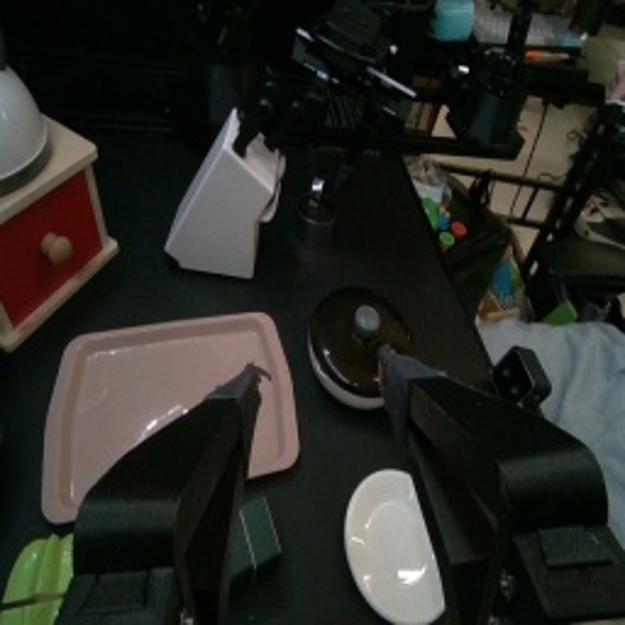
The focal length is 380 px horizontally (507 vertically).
When point (113, 299) and the pink slab at pixel (159, 404) are compared by distance to the camera, the closer is the pink slab at pixel (159, 404).
Straight-line distance, the pink slab at pixel (159, 404) to point (62, 179): 8 inches.
The estimated depth of point (62, 179) from the camera is 15 inches.
